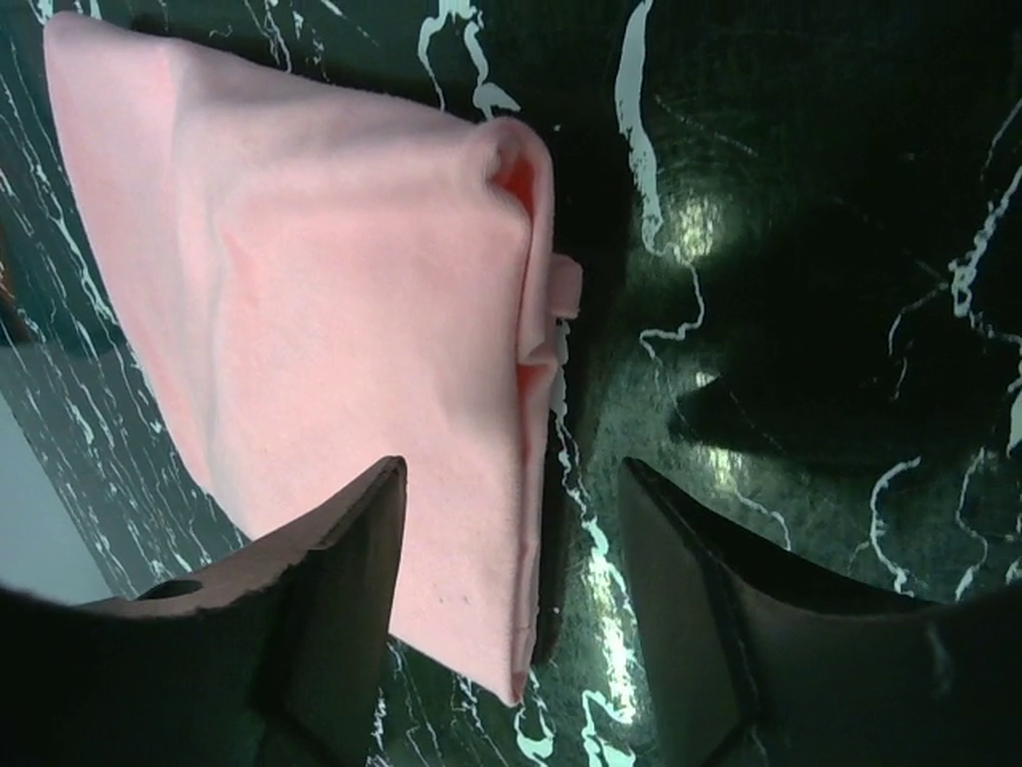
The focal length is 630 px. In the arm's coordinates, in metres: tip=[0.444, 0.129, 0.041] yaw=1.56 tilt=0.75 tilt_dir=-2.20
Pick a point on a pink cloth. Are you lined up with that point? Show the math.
Pink cloth: pixel (339, 286)
Where the gripper would land if it went straight down: (544, 446)
Offset right in the picture ~ -0.057 m
Offset up in the picture ~ 0.035 m
Picture right, in the arm's axes = (cos(yaw), sin(yaw)) = (cos(1.56), sin(1.56)) = (0.011, 1.000)
Picture up, in the arm's axes = (-sin(yaw), cos(yaw)) = (-1.000, 0.011)
Move = offset right * picture right + offset up * picture up = -0.057 * (0.011, 1.000) + 0.035 * (-1.000, 0.011) = (-0.036, -0.057) m
Target = tip + move = (0.444, 0.129) + (-0.036, -0.057) = (0.408, 0.072) m
Distance to move = sqrt((-0.036)**2 + (-0.057)**2) = 0.067 m
Lined up (within 0.02 m)? 0.067 >= 0.02, so no
